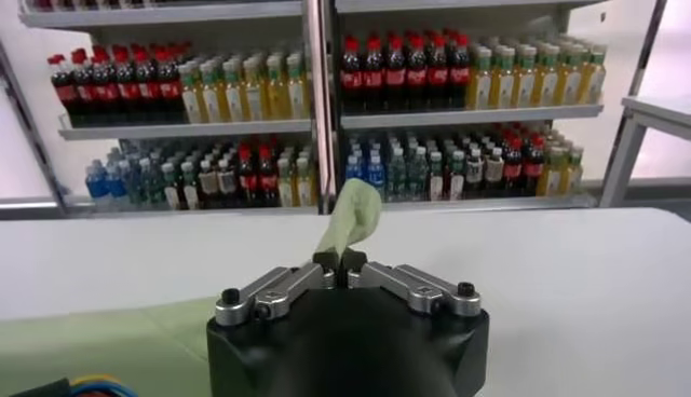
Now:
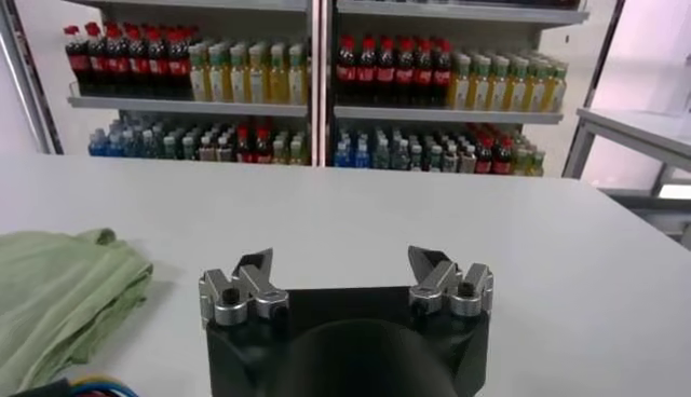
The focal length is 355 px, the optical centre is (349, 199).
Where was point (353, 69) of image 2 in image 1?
[359, 74]
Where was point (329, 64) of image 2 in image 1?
[332, 71]
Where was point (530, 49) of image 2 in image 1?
[558, 33]
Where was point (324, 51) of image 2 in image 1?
[325, 57]
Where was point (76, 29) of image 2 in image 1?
[61, 58]
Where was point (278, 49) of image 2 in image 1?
[274, 59]
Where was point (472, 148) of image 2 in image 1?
[498, 150]
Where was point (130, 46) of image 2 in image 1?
[117, 71]
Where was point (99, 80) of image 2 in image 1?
[90, 110]
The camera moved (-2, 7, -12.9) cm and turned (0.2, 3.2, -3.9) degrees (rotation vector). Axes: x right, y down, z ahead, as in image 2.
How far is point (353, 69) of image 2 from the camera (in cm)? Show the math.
Match in image 1: (359, 74)
Lens distortion: small
With the camera's turn undone = (359, 74) rotated by (-0.2, -3.2, 3.9) degrees = (348, 76)
Shift in y = 76 - 69 = 7 px, too small to triangulate
Depth ≈ 128.8 cm
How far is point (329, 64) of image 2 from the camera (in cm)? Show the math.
Match in image 1: (332, 71)
Lens distortion: small
With the camera's turn undone = (332, 71) rotated by (-0.2, -3.2, 3.9) degrees = (321, 70)
Shift in x = 321 - 329 = -8 px, too small to triangulate
Depth ≈ 118.8 cm
